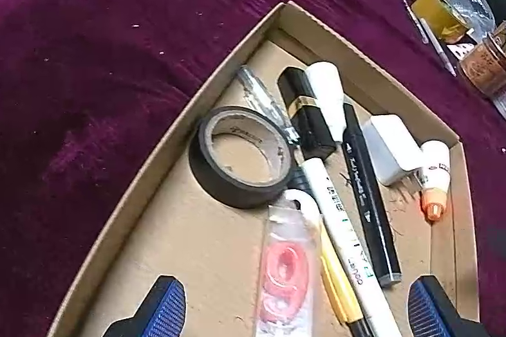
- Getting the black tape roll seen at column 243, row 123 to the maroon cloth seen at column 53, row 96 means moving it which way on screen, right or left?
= left
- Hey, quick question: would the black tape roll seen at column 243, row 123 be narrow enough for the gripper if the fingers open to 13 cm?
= yes
